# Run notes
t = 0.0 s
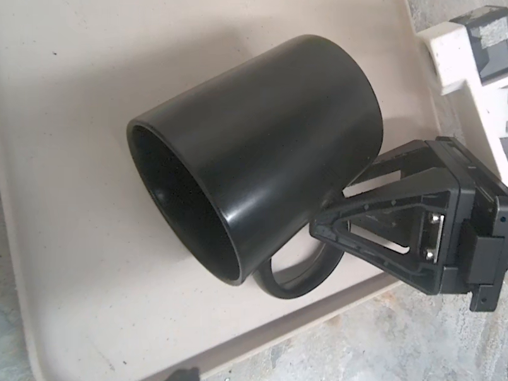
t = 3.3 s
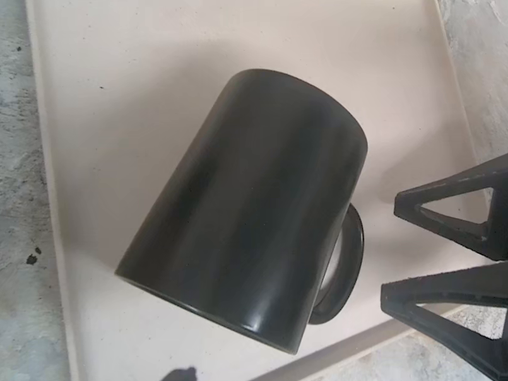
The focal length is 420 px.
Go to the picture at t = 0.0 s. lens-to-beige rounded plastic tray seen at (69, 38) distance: 23.6 cm
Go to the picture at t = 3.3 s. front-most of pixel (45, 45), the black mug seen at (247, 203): the black mug seen at (247, 203)
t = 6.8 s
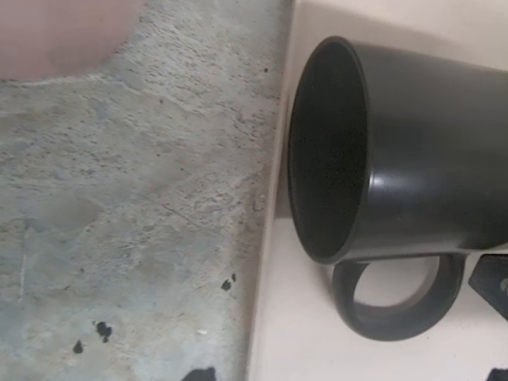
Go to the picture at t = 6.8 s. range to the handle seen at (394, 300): 20.9 cm
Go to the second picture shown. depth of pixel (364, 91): 28.8 cm
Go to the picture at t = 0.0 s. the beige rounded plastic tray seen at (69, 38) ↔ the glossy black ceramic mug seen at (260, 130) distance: 11.8 cm
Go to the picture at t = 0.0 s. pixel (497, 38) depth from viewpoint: 18.7 cm
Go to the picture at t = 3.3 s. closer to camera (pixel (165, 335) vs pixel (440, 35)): pixel (165, 335)
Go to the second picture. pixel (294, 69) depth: 27.4 cm
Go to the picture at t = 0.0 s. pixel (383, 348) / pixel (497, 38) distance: 19.7 cm
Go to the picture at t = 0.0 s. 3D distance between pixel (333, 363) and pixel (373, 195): 10.9 cm
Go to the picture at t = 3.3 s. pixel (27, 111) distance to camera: 23.1 cm
